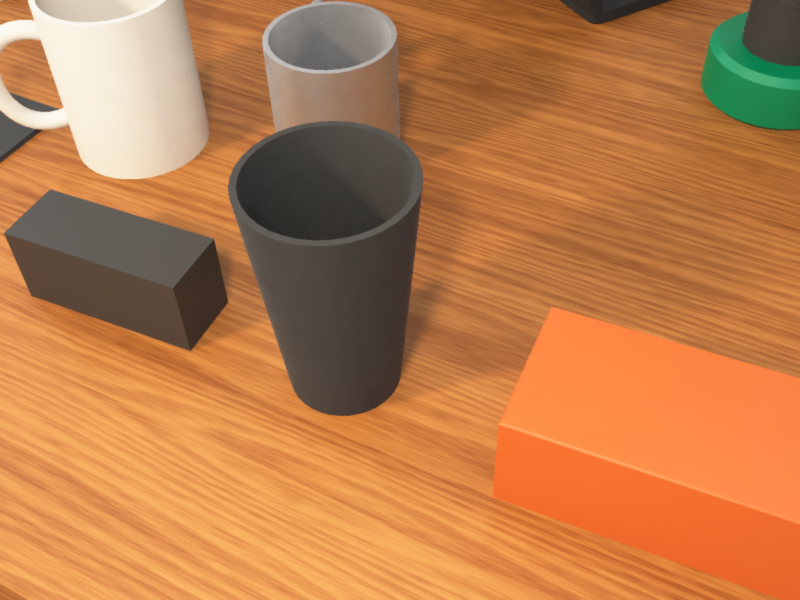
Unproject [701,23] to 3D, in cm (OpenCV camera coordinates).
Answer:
(20.2, -18.6, 64.6)

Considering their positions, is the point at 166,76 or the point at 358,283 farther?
the point at 166,76

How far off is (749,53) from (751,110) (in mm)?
33

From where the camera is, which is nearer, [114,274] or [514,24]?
[114,274]

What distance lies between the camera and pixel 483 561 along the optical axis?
1.240 ft

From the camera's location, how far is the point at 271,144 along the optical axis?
38.2 centimetres

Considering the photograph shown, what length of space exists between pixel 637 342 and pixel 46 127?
14.01 inches

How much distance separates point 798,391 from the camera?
14.43 inches

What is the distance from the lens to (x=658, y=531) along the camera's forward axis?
14.39 inches

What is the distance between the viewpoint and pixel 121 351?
458mm

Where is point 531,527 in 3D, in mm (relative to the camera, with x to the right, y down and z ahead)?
(53, 92, 388)

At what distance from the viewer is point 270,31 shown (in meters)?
0.508

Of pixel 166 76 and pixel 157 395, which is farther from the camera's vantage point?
pixel 166 76

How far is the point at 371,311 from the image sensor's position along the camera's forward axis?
1.229 feet

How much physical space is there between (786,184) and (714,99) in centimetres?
7.5

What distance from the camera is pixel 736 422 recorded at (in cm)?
35.7
